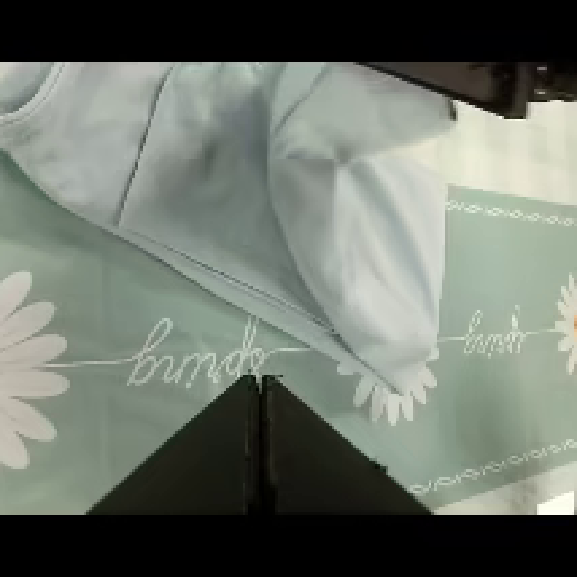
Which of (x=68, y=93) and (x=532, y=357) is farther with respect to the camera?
(x=532, y=357)

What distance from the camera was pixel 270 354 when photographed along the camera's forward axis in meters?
0.423

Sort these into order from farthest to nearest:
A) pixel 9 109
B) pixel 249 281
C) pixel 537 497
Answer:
pixel 537 497, pixel 249 281, pixel 9 109

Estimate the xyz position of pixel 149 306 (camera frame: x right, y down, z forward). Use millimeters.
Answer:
(-79, 10, 368)

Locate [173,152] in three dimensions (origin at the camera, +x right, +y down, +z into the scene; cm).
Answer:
(-6.9, -8.3, 39.2)

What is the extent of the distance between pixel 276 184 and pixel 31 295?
0.569ft

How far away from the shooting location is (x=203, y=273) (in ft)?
1.296

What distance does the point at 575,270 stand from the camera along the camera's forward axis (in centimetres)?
73.1

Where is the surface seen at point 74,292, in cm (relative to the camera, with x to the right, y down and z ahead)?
(-11.4, 0.2, 34.0)

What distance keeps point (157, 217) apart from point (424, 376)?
0.872 ft

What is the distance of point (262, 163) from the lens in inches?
17.23

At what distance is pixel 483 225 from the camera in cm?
61.7

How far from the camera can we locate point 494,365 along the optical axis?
1.967 ft

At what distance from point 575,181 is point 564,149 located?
4.1 cm

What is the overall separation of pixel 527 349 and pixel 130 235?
1.422 ft

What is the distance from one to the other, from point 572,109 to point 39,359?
27.17 inches

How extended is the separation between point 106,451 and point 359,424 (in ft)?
0.653

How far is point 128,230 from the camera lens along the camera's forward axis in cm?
36.5

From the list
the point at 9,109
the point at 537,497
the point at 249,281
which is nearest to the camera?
the point at 9,109

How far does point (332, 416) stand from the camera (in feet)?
1.492

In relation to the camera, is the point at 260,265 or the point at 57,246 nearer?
the point at 57,246

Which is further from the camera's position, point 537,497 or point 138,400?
point 537,497

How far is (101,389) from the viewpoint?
34.4 cm
